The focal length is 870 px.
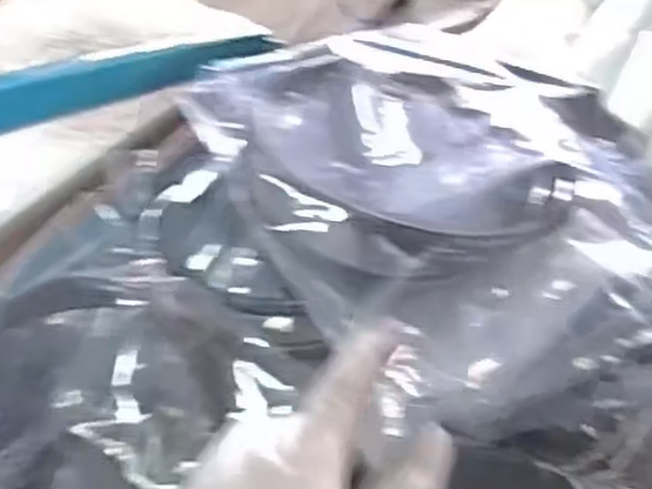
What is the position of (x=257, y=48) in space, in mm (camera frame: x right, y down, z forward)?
(-52, -153, 684)

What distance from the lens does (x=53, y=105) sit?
637 mm

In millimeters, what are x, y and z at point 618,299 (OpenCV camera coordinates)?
(182, 35, 532)

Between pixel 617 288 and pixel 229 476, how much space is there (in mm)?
267

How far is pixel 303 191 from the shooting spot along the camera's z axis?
566 millimetres

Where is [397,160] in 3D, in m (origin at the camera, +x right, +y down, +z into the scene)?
(0.048, -0.056, 0.576)

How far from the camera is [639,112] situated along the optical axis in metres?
0.705

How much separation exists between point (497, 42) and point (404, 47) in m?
0.184

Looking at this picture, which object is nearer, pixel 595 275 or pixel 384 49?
pixel 595 275

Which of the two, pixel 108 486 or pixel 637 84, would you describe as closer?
pixel 108 486

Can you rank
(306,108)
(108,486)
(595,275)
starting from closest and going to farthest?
(595,275) < (108,486) < (306,108)

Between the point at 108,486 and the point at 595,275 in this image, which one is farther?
the point at 108,486

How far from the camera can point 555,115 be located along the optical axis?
63.4 centimetres

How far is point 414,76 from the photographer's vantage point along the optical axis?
0.657 meters

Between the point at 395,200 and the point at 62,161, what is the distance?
14.28 inches

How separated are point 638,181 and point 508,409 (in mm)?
208

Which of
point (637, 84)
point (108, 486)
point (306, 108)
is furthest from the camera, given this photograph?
point (637, 84)

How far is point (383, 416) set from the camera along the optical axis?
434 millimetres

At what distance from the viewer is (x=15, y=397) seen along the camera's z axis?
629mm

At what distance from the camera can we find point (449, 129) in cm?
60.4

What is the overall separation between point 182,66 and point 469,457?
35.3 cm

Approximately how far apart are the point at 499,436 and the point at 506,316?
0.070m

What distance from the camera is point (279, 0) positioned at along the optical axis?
101.7cm
